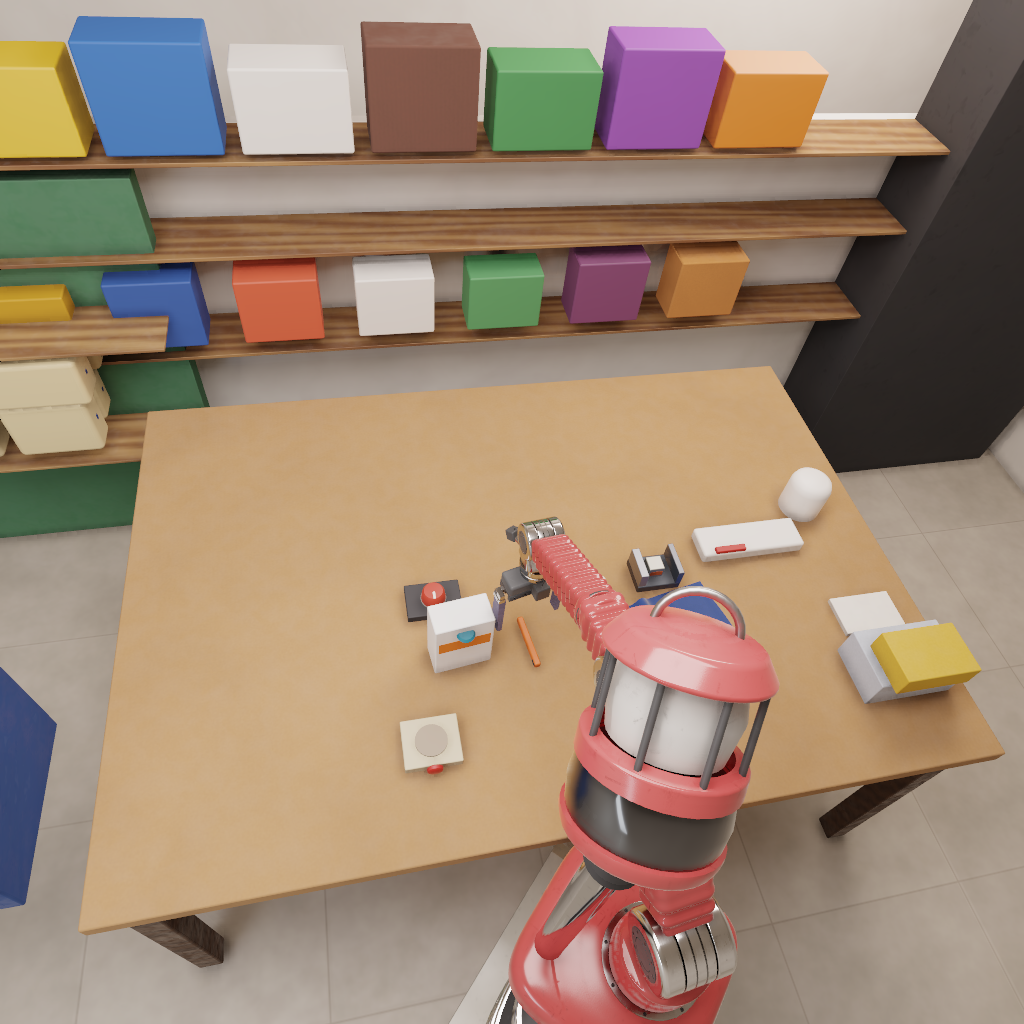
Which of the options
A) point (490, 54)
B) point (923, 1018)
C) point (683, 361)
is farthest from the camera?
point (683, 361)

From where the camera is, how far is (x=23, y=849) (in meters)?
1.33

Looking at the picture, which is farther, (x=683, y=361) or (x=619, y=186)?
(x=683, y=361)

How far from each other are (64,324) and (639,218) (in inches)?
64.04

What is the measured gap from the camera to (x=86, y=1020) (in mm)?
1816

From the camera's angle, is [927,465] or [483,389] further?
[927,465]

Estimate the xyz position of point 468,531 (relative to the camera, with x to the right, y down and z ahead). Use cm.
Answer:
(-11.1, 5.0, 190.8)

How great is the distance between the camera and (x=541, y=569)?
4.411 feet

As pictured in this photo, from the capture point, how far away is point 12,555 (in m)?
2.60

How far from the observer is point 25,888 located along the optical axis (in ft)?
4.33

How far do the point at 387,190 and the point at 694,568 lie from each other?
1.34m

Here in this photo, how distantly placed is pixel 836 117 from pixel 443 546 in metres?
1.72

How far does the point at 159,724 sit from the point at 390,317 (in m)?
1.24

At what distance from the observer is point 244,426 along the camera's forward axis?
206.7cm

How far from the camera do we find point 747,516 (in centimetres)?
201.8

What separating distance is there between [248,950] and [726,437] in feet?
6.26

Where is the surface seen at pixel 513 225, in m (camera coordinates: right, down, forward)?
(0.004, -0.827, 2.154)

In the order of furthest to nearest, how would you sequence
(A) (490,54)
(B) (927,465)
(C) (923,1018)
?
1. (B) (927,465)
2. (C) (923,1018)
3. (A) (490,54)

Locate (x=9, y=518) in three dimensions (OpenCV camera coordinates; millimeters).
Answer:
(-1730, 22, 2569)

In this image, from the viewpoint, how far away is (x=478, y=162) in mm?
1880

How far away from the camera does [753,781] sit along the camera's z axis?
156.6 centimetres

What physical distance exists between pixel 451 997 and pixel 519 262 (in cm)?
199.8

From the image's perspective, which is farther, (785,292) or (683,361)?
(683,361)
